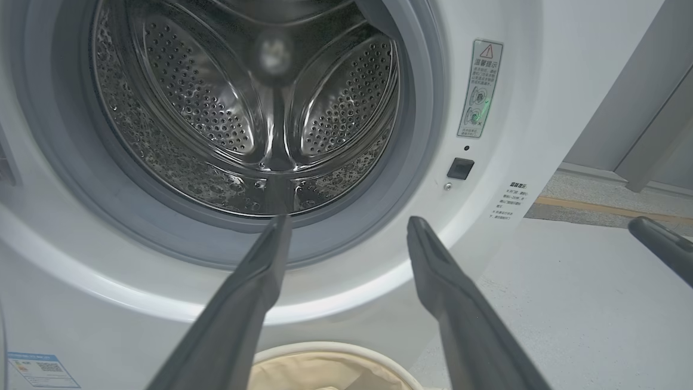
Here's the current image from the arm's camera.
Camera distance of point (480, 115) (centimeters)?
Maybe 24.7 centimeters.
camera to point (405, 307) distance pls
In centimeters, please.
Around 37.9 centimeters.
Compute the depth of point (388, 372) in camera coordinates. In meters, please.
Point (388, 372) sits about 0.384 meters away.
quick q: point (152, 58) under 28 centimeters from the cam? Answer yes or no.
no
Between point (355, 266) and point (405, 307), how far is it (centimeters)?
Around 9.4 centimeters, point to point.
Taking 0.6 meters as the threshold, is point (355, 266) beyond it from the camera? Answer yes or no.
no
